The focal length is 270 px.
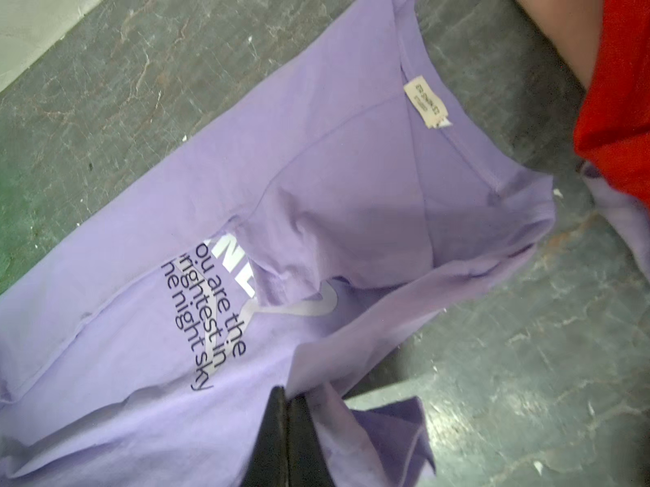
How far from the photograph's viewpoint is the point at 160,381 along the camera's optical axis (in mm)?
250

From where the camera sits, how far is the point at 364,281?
0.722 ft

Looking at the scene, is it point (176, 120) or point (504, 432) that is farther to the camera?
point (176, 120)

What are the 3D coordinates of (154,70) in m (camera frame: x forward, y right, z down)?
(0.275, -0.186, -0.177)

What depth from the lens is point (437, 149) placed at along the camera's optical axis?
0.225m

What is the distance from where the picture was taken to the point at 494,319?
21.2 centimetres

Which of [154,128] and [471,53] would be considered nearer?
[471,53]

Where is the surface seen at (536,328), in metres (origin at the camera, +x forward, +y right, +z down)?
(0.208, 0.143, 0.055)

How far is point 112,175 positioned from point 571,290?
0.419m

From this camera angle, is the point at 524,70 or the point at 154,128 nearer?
the point at 524,70

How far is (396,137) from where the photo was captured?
231 millimetres

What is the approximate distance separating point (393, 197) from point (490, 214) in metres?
0.068

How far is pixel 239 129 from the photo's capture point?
0.832ft

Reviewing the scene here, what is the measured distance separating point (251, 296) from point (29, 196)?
32.4 cm

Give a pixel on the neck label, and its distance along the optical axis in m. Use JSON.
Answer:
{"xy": [427, 100], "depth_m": 0.229}

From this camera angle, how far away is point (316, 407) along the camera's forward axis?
0.092 meters

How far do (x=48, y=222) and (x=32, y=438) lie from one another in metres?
0.238

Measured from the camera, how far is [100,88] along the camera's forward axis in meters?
0.287
